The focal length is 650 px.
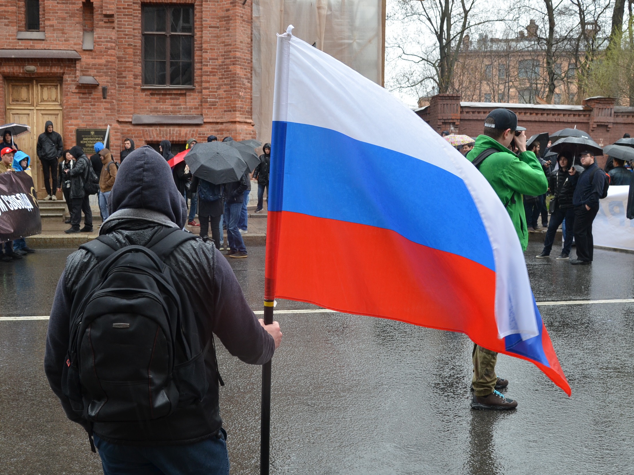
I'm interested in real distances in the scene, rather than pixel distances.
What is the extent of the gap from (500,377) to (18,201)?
8.49 meters

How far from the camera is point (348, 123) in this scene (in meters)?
2.66

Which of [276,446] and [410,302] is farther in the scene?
[276,446]

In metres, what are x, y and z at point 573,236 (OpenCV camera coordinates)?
(4.65, -0.02, 11.85)

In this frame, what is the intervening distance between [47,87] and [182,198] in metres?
16.9

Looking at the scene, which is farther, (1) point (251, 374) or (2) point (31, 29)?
(2) point (31, 29)

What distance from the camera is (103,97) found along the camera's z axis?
56.1 feet

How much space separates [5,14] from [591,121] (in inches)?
776

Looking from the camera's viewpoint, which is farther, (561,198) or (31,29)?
(31,29)

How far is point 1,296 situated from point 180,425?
6.99 meters

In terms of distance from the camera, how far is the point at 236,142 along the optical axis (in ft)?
40.5

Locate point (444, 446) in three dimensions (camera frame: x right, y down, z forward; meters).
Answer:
(0.80, 1.31, 4.07)

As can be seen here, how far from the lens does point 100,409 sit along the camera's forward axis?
76.1 inches

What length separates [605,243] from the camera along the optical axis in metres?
13.4

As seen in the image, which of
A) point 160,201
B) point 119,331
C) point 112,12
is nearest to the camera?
point 119,331

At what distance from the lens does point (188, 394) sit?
2065mm

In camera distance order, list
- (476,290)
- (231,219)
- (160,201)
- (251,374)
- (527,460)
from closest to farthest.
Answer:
(160,201), (476,290), (527,460), (251,374), (231,219)

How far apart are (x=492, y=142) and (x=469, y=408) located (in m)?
1.92

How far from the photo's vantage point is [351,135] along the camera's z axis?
2.67m

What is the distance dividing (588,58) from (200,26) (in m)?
20.0

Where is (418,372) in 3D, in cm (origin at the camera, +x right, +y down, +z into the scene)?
(85, 113, 544)

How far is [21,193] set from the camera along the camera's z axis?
1077 cm

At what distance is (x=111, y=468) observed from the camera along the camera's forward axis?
7.12 ft
